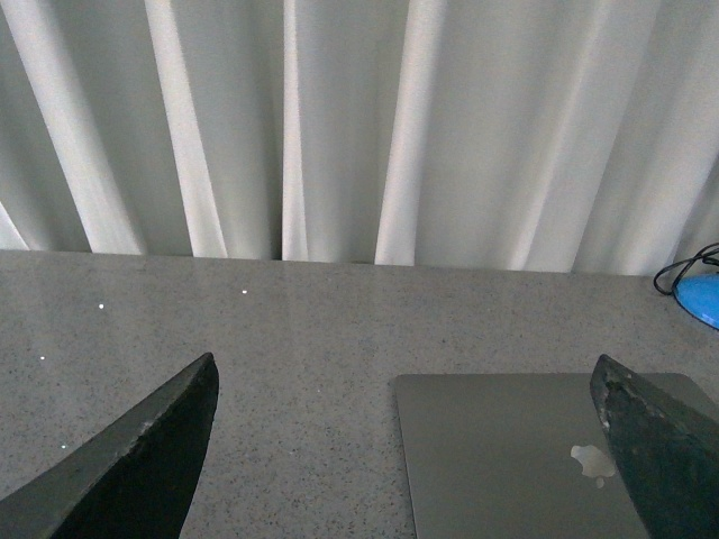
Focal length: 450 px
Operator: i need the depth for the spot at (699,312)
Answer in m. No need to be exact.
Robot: 0.57 m
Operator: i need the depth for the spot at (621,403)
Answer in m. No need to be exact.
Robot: 0.09 m
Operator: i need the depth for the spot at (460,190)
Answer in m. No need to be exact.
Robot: 0.61 m
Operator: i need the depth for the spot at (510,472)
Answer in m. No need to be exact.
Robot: 0.36 m
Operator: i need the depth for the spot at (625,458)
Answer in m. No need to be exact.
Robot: 0.09 m
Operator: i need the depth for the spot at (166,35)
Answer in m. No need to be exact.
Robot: 0.46 m
